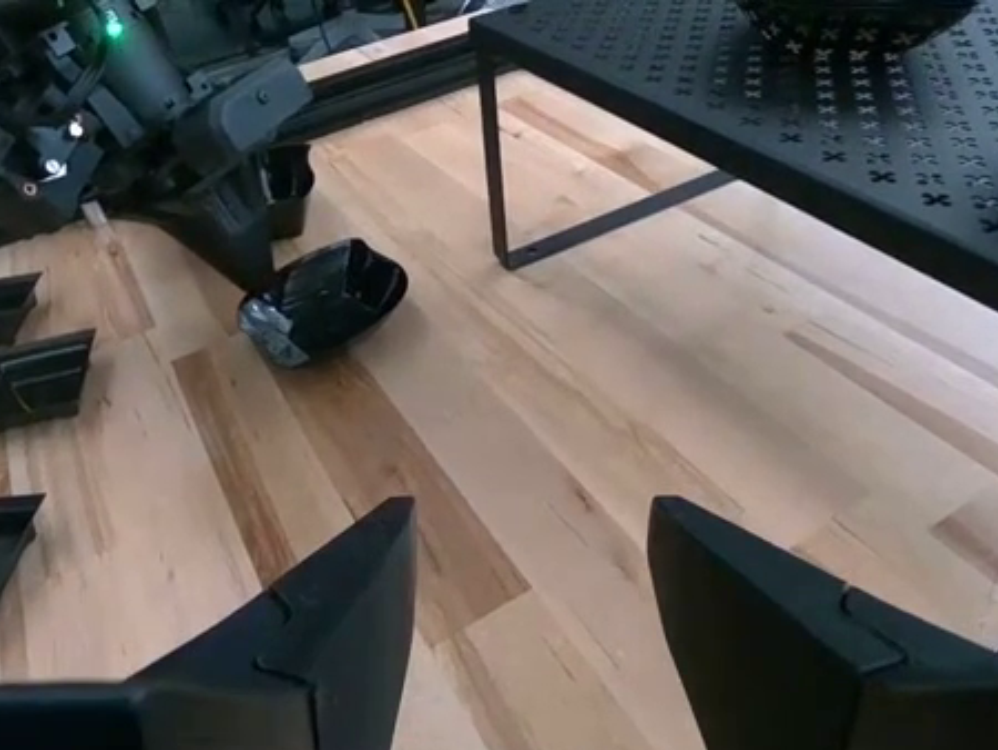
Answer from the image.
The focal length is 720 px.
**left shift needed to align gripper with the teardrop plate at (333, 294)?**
Yes

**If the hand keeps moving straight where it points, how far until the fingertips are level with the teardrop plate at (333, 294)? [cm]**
That'd be 27.1 cm.

